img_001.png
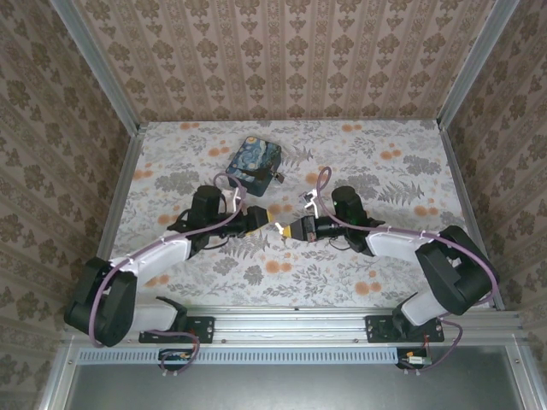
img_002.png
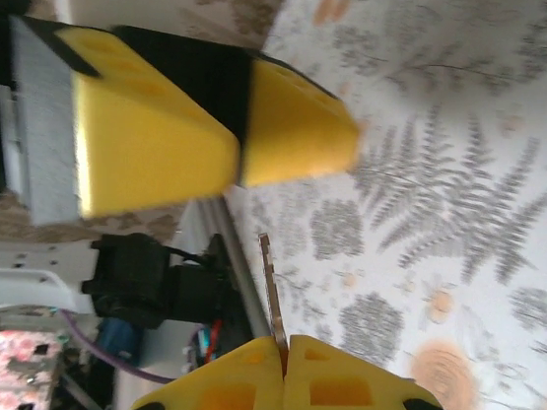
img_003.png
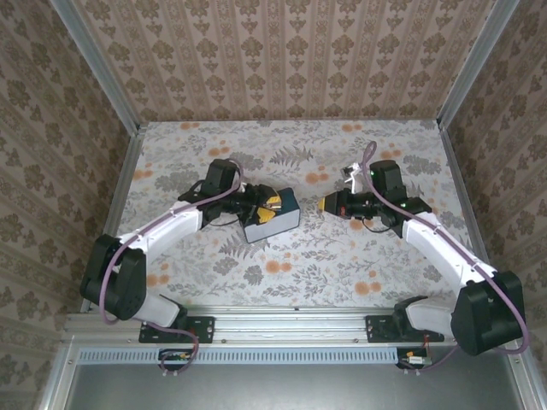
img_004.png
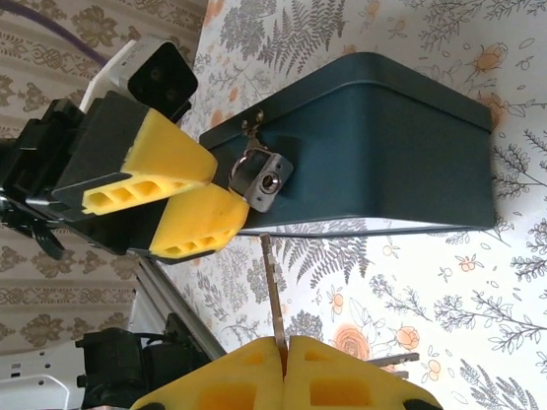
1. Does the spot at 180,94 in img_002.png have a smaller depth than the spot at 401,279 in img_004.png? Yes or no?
yes
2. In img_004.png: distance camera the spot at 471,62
about 261 millimetres
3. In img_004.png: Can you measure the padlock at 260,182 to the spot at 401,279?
about 152 millimetres
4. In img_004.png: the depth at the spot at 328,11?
about 394 millimetres
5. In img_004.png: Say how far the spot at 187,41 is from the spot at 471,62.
about 610 millimetres
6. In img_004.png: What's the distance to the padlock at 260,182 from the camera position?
about 195 millimetres
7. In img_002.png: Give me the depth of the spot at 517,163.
about 188 millimetres
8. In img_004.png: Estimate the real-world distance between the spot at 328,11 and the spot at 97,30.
about 459 millimetres
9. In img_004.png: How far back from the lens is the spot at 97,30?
about 661 millimetres
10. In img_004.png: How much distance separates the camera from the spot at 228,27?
about 587 millimetres
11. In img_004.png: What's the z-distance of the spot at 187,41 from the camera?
about 745 millimetres
